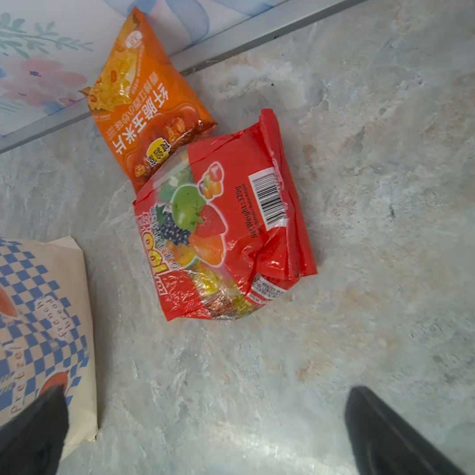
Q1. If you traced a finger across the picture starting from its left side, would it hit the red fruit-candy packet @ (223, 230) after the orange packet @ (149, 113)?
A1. Yes

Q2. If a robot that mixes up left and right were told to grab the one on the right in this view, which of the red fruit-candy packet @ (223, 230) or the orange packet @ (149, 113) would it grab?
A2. The orange packet

